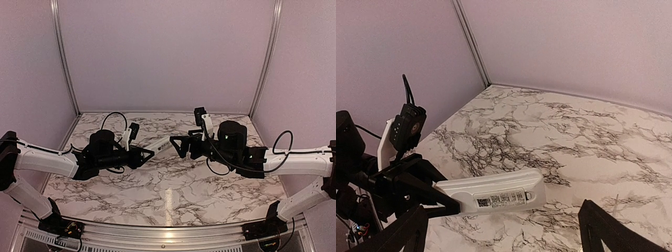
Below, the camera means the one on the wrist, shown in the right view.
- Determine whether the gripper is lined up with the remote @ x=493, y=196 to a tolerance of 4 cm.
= No
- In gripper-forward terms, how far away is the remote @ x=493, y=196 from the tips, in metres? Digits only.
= 0.068
